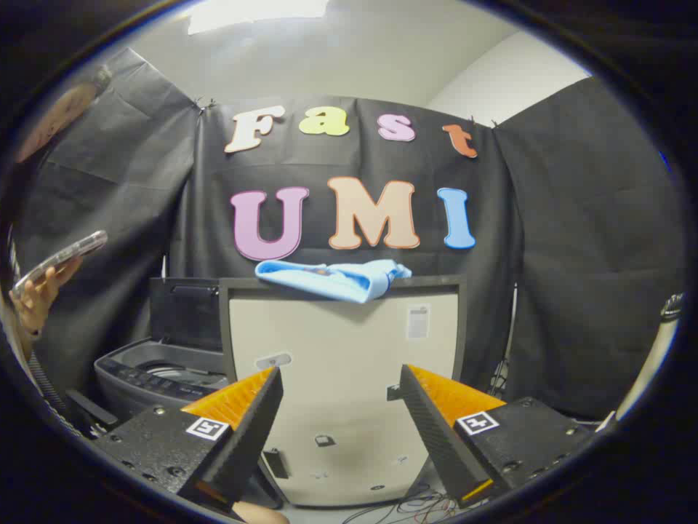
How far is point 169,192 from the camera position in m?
0.684

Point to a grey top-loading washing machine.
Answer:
(153, 374)

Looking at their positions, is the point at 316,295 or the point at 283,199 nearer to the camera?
the point at 316,295

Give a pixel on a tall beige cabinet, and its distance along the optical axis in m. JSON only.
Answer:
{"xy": [339, 363], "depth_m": 0.308}

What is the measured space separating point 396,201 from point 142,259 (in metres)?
0.959

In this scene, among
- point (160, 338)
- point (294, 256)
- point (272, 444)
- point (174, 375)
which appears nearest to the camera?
point (272, 444)

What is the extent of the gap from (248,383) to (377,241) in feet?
2.457

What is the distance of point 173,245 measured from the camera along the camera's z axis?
732mm

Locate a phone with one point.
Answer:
(61, 260)

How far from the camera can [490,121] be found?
113.4 cm

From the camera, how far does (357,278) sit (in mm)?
313

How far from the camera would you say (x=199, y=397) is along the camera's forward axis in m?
0.310

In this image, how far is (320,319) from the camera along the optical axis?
0.311 meters

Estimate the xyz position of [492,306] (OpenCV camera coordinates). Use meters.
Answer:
(0.626, 0.212, 0.888)

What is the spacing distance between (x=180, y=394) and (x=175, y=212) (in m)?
0.765

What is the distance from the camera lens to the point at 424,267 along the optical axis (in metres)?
0.854

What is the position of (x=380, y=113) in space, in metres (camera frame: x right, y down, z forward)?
(0.154, -0.817, 0.928)

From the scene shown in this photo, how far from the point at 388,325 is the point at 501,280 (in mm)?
855

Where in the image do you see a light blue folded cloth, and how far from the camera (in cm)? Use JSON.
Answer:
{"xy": [334, 279], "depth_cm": 31.2}

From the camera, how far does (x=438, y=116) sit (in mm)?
1013

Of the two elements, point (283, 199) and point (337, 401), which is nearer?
point (337, 401)
